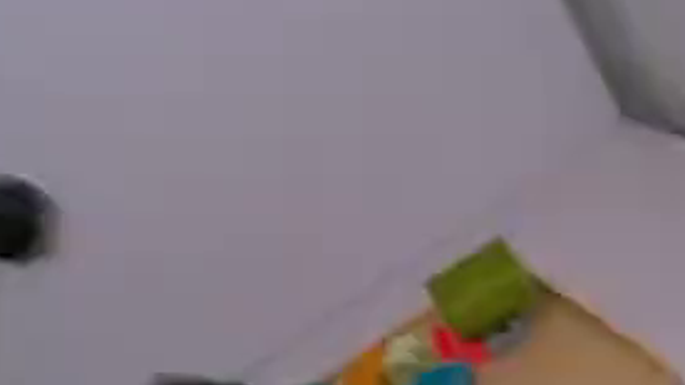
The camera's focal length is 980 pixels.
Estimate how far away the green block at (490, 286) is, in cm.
65.0
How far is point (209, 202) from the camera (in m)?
0.812
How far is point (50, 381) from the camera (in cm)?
82.6
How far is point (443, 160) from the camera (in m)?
0.850
